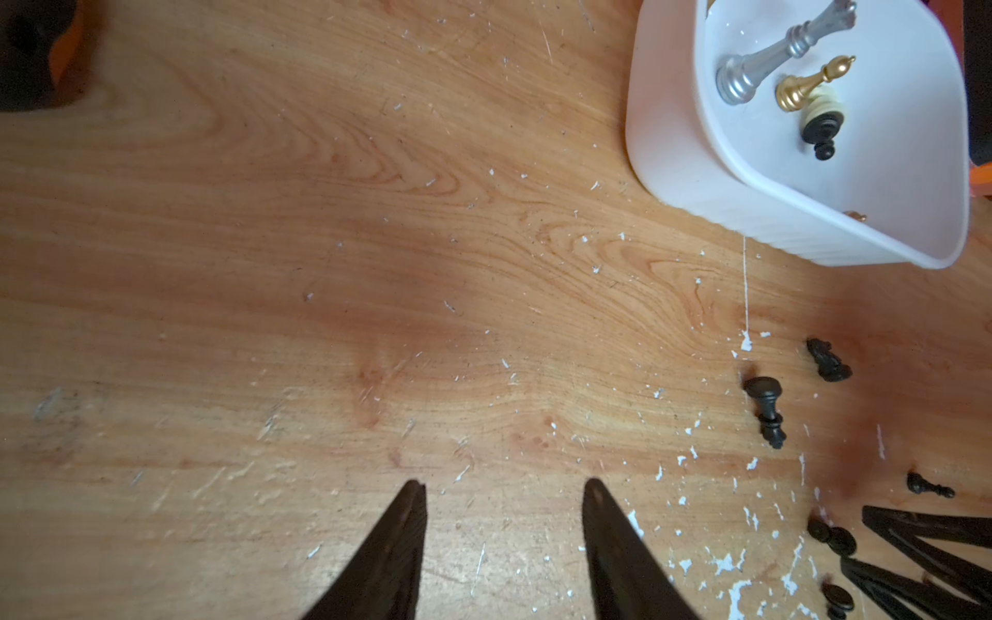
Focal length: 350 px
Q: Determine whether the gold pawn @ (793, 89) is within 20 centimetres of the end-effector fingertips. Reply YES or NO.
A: NO
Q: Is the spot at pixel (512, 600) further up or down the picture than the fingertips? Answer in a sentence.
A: The spot at pixel (512, 600) is further down in the picture.
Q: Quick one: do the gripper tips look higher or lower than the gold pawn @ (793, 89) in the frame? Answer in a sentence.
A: In the frame, the gripper tips appear lower than the gold pawn @ (793, 89).
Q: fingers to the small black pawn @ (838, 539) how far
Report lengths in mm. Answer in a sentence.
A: From the fingertips, the distance to the small black pawn @ (838, 539) comes to 297 millimetres.
